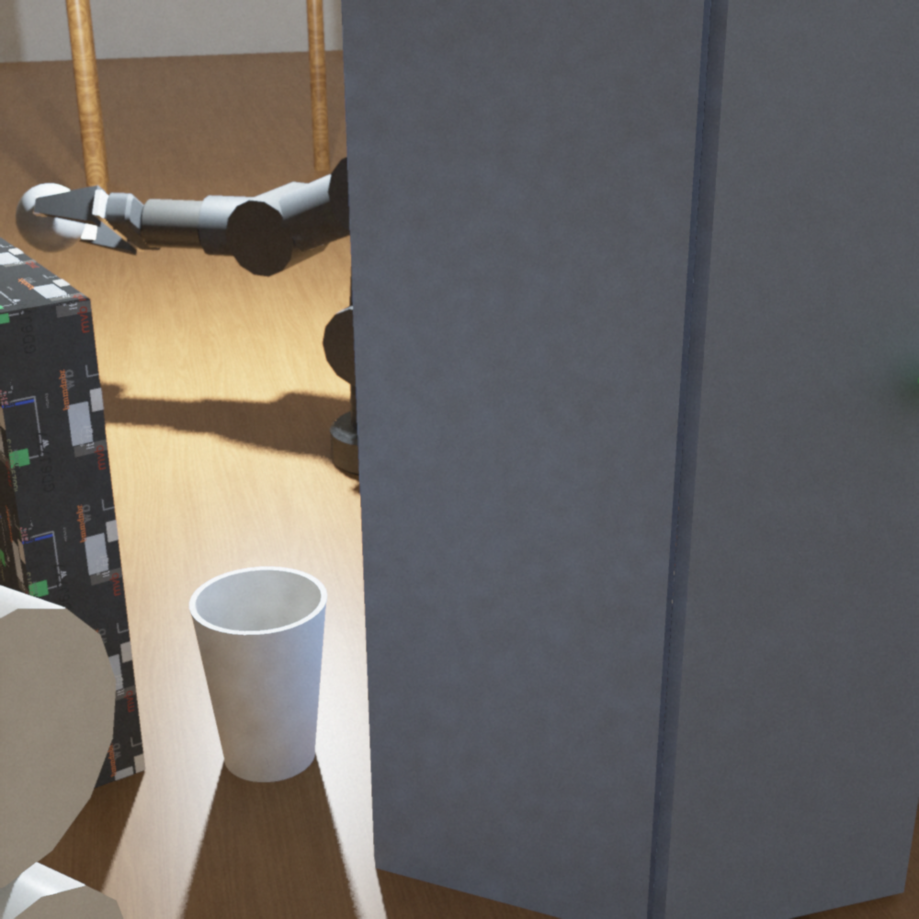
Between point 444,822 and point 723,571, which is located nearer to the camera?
point 723,571

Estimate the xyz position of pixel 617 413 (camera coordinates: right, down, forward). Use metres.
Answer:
(0.068, -0.020, 0.594)

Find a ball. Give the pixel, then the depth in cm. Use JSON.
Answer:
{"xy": [45, 227], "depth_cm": 128.7}

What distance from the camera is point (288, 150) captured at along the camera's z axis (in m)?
2.590

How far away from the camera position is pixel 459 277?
0.598 m

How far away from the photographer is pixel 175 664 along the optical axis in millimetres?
941

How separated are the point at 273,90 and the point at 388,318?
2785 mm

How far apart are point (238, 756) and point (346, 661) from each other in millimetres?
144

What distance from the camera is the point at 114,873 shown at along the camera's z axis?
2.455 feet

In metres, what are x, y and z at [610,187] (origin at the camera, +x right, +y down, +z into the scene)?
(0.061, -0.110, 0.558)

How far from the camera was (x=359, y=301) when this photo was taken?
621mm

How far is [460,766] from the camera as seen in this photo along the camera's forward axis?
0.702 meters

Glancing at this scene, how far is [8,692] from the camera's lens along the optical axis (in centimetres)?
40.8

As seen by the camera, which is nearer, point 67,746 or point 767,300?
point 67,746

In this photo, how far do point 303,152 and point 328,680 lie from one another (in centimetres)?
181.3

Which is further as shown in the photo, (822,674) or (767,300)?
(822,674)

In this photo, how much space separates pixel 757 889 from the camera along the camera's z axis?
0.695 m

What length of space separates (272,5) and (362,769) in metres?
3.370
